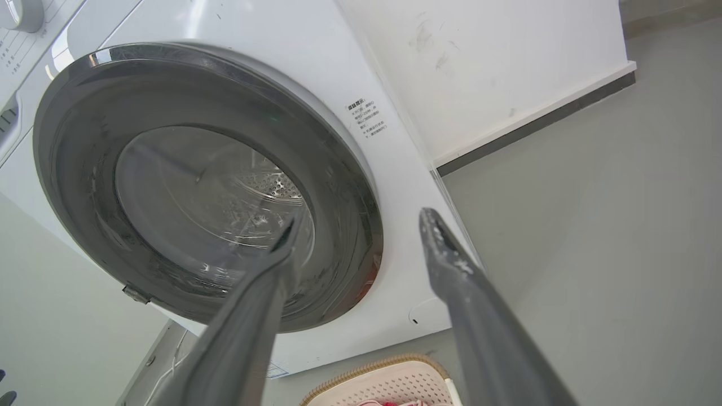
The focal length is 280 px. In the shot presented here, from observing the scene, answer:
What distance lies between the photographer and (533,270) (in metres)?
0.596

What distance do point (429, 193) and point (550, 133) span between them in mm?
764

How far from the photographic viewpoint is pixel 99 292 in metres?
1.039

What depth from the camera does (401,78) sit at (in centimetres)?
87.5

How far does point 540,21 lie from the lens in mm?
760

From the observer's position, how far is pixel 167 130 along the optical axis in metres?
0.363

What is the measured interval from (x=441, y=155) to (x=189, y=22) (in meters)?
0.878

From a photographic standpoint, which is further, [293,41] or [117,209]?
[117,209]

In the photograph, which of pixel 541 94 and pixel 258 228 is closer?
pixel 258 228

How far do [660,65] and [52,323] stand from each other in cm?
221.0

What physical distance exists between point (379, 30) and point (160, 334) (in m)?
1.473

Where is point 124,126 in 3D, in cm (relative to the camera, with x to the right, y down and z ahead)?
(-27.9, -8.8, 32.3)

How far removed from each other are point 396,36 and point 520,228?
63.5 cm

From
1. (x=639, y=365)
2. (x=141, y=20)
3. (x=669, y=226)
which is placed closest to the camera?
(x=141, y=20)

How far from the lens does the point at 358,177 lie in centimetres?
32.1

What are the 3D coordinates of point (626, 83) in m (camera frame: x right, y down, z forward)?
(0.846, -0.369, 0.840)

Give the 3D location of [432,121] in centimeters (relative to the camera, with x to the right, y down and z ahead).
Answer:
(25.1, -26.9, 94.9)

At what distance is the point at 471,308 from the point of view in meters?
0.072

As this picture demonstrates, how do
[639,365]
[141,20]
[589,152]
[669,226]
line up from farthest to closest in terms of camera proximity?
1. [589,152]
2. [669,226]
3. [639,365]
4. [141,20]

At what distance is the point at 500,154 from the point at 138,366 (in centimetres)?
162.5

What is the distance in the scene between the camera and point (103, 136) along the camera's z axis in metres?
0.332

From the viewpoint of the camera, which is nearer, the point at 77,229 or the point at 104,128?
the point at 104,128

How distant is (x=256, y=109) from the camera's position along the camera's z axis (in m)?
0.287
